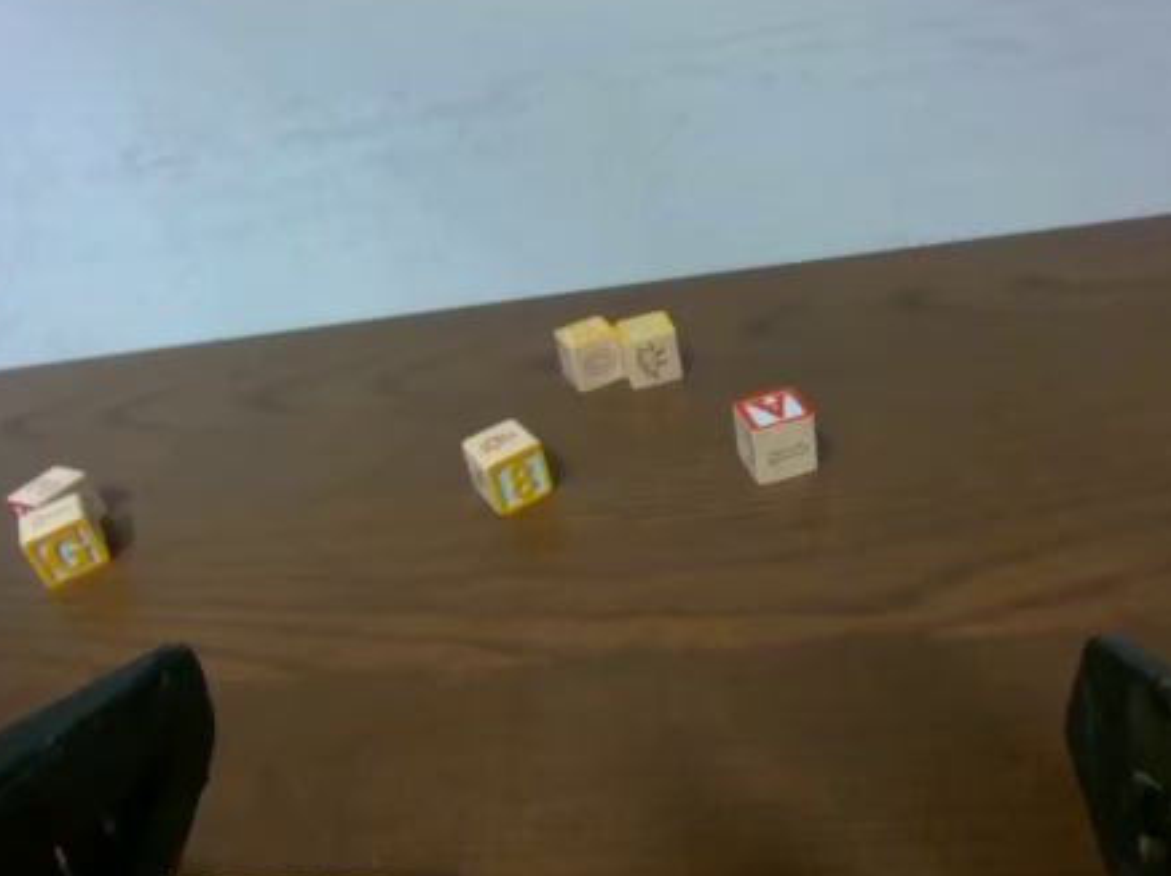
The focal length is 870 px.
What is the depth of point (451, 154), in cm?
57.2
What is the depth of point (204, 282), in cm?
64.0
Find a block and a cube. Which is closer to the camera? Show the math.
Block: pixel (502, 451), depth ≈ 40.2 cm
Cube: pixel (644, 333), depth ≈ 47.0 cm
Depths: 40.2 < 47.0
Closer to the camera: block
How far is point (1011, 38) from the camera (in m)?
0.504
